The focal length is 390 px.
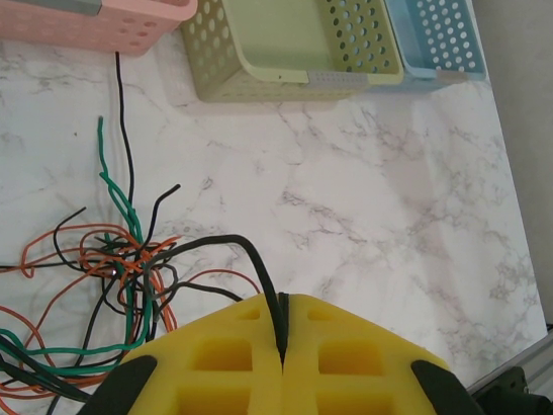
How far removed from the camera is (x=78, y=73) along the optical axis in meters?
0.29

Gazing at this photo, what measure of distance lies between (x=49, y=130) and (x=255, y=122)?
0.18m

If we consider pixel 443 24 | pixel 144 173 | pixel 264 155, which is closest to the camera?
pixel 144 173

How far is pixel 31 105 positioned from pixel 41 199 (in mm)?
66

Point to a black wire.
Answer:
(223, 239)

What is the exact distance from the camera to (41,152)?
266 millimetres

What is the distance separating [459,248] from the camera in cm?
56.6

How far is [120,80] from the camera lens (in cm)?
30.4

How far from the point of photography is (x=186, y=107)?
0.34m

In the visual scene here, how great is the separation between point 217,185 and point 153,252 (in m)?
0.09

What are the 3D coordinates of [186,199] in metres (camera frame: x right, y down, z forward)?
(-0.074, -0.006, 0.325)

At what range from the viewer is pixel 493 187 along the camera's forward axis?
0.67 m

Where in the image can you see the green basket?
(262,67)

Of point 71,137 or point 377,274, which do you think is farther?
point 377,274

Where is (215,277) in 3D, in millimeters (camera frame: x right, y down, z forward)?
(-50, 58, 329)

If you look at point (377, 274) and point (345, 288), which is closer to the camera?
point (345, 288)

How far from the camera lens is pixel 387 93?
528mm

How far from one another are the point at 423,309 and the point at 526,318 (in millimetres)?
297

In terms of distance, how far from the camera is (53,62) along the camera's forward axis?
0.28 metres
